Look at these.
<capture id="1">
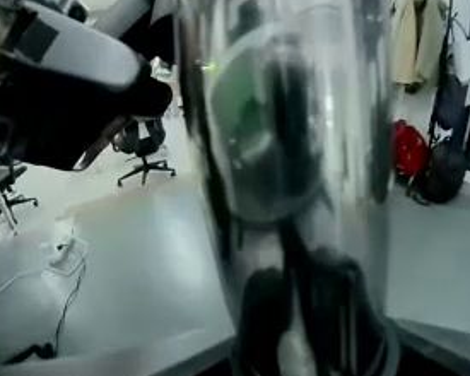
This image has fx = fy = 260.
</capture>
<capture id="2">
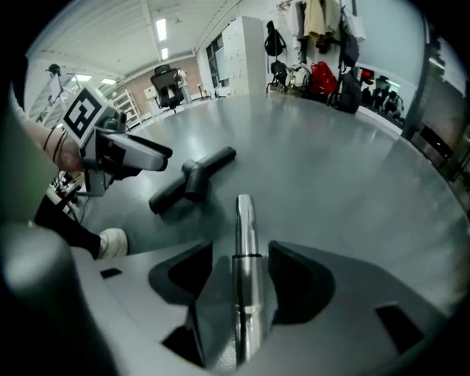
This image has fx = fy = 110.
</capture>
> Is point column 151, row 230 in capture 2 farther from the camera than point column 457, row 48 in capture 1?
no
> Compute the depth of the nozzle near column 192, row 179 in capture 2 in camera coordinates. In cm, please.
approx. 21.2 cm
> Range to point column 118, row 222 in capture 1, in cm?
approx. 184.9 cm
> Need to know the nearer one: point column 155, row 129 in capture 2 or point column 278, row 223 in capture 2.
point column 278, row 223 in capture 2
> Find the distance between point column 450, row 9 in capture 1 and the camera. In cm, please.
approx. 109.0 cm
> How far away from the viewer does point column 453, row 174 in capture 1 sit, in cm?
approx. 130.6 cm
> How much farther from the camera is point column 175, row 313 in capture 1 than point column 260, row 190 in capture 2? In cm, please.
79.4 cm
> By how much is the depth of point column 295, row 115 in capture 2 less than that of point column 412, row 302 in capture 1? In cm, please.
23.7 cm
